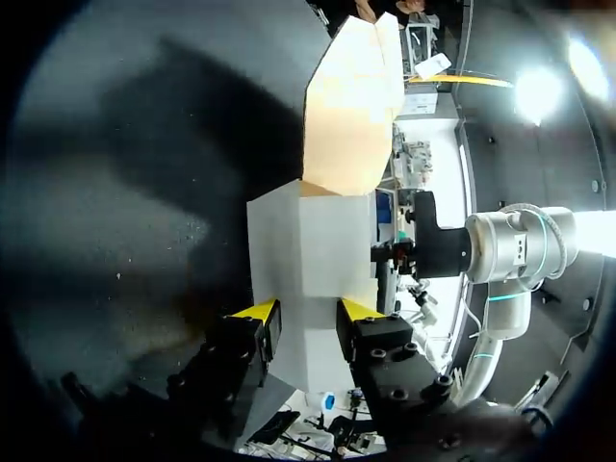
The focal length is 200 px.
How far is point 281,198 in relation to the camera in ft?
0.381

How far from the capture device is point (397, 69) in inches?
6.01

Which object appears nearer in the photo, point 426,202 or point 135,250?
point 135,250

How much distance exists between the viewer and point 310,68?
0.770 feet

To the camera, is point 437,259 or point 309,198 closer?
point 309,198

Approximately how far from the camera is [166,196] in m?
0.079

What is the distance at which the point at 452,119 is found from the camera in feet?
11.317

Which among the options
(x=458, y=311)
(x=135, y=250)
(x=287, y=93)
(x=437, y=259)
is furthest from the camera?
(x=458, y=311)

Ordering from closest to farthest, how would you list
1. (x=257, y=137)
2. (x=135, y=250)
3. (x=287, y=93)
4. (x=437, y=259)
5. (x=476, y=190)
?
(x=135, y=250) < (x=257, y=137) < (x=287, y=93) < (x=437, y=259) < (x=476, y=190)

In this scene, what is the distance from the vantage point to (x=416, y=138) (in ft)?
13.999

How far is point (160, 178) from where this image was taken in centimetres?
7.6

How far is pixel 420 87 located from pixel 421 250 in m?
4.438

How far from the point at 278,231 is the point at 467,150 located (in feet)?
17.296

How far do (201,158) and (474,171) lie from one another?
5.159m

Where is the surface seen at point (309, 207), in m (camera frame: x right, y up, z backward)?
(0.000, 0.010, -0.110)

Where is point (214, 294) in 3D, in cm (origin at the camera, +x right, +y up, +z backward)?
(-5.5, -3.9, -10.4)

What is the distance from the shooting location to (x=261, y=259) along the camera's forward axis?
123 millimetres

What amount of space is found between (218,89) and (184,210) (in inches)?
3.23

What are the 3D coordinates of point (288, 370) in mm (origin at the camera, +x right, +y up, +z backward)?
(-14, -95, -109)

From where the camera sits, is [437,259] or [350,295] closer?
[350,295]

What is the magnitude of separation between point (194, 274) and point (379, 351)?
0.095 meters

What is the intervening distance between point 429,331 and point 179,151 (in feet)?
5.483

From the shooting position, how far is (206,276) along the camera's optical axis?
0.328 feet
